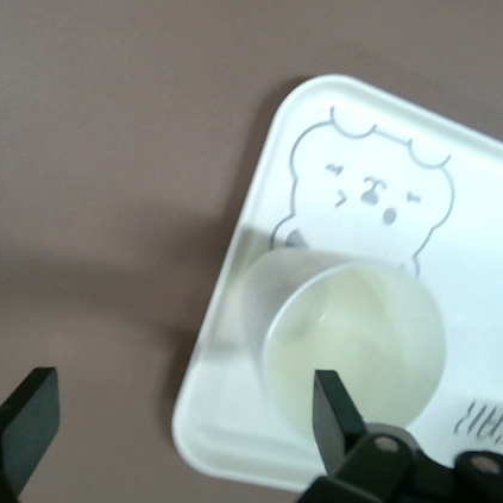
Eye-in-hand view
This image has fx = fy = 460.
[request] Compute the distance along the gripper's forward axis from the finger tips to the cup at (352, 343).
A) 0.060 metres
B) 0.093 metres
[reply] B
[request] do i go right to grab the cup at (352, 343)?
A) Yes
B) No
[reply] A
